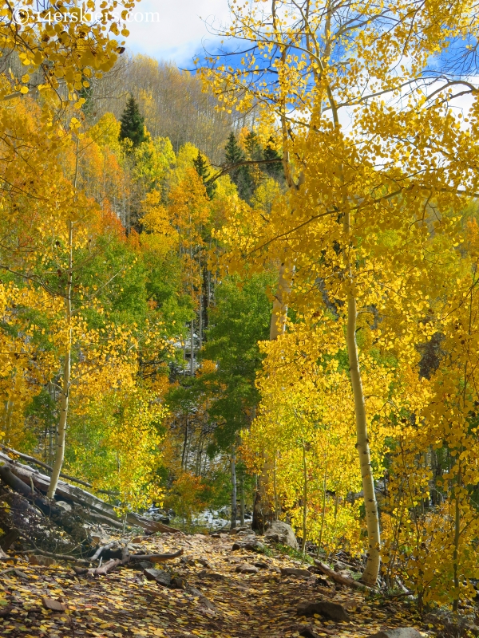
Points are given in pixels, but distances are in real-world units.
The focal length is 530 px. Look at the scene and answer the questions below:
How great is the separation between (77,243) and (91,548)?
15.1ft

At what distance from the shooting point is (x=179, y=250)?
35625 millimetres

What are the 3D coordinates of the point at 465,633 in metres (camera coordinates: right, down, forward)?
(1.76, 2.45, 4.11)

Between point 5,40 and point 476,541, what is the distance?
533 centimetres

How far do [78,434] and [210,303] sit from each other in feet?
67.4

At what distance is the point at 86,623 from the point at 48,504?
146 inches

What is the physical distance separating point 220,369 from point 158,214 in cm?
1669

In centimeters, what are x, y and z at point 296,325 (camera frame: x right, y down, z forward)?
(72, 9, 664)

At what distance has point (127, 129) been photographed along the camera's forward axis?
4241 centimetres

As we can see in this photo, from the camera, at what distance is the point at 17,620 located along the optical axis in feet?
10.8

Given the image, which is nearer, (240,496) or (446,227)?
(446,227)

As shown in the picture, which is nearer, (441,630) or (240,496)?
(441,630)

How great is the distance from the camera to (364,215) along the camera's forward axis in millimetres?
3793

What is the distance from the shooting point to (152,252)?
96.6 ft

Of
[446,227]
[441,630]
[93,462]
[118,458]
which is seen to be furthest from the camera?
[93,462]

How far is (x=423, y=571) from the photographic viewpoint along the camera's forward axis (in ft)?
13.1

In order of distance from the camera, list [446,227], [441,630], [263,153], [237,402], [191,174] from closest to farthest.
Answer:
[446,227] → [441,630] → [237,402] → [191,174] → [263,153]

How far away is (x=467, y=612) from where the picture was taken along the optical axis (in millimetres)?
5262

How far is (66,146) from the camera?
12.3 ft

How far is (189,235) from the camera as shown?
106ft

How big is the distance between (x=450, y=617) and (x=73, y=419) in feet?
42.4

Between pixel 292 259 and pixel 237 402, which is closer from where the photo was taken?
pixel 292 259

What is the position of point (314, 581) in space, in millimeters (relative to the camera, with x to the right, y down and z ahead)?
(907, 3161, 6348)
